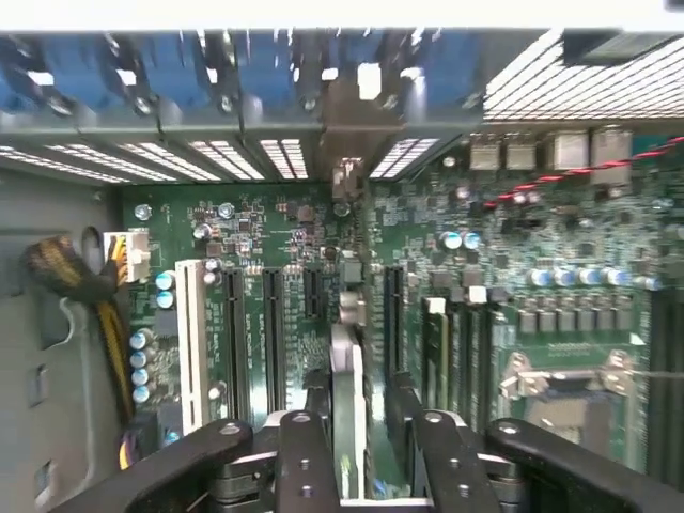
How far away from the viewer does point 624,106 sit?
0.531 feet

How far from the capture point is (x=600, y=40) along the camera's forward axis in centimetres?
7.7

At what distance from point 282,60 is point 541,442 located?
0.10 metres

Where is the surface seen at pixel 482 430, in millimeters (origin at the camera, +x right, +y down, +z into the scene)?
(76, 90, 224)

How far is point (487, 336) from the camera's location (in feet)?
0.72

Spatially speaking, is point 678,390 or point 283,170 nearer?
point 283,170

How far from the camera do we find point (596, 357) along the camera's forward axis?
22.4cm

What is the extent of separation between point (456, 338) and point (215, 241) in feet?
0.44

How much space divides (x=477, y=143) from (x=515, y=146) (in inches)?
0.75

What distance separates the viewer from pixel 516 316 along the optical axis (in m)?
0.22

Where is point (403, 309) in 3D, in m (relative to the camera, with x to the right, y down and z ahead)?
(0.032, 0.024, 0.213)

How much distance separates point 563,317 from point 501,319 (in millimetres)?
32

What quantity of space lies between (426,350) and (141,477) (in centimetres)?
16.0

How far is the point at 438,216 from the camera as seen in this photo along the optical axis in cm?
21.7

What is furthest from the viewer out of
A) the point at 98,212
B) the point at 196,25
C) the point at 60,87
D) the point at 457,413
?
the point at 457,413

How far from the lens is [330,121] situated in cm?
10.8

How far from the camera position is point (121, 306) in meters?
0.20

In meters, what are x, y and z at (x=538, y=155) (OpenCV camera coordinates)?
(0.096, -0.052, 0.205)

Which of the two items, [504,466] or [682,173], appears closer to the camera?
[504,466]

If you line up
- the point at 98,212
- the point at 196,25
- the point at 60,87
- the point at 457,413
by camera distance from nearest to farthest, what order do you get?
the point at 196,25 < the point at 60,87 < the point at 98,212 < the point at 457,413

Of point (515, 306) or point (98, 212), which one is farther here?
point (515, 306)

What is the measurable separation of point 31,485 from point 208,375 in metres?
0.08

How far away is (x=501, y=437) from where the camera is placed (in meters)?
0.10
